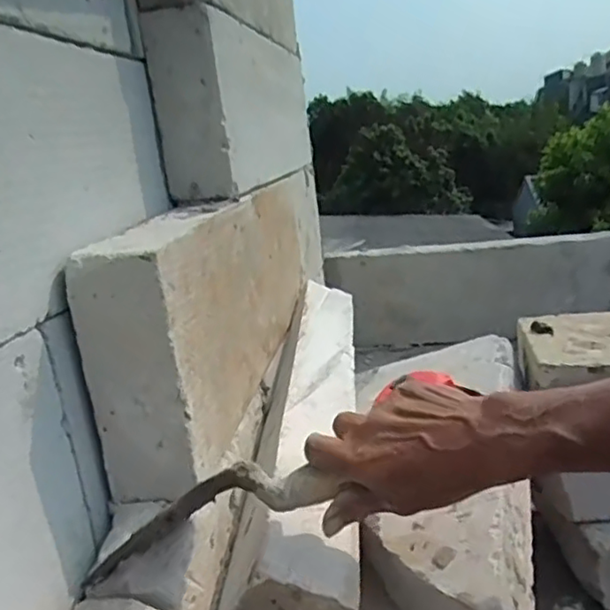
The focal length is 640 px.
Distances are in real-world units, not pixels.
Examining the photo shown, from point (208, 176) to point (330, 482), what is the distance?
15.31 inches

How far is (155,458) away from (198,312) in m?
0.12

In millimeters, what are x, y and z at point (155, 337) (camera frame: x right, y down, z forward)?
(-110, 24, 467)

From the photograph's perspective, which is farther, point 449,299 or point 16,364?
point 449,299

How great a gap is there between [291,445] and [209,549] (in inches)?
4.60

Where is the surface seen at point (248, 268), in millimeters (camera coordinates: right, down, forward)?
(-63, -41, 713)

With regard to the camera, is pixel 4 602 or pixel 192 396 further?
pixel 192 396

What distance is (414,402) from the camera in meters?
0.44

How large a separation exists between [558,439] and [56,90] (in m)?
0.44

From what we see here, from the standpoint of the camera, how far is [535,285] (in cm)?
129.3

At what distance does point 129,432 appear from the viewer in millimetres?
493

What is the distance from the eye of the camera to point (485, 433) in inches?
15.69

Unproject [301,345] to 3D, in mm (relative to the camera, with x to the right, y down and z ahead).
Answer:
(-5, 48, 765)

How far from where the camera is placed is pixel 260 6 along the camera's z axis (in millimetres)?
896

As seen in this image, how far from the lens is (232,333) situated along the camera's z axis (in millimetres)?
625

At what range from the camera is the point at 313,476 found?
448 millimetres

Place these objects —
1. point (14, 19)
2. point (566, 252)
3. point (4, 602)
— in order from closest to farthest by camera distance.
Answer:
point (4, 602), point (14, 19), point (566, 252)

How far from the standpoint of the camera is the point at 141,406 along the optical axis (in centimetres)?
48.3

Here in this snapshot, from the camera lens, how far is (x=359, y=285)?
4.434ft

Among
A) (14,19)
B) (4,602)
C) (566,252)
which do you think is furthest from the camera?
(566,252)

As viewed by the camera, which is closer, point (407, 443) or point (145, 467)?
point (407, 443)

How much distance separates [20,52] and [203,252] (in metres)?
0.20

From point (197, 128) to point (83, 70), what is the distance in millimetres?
160
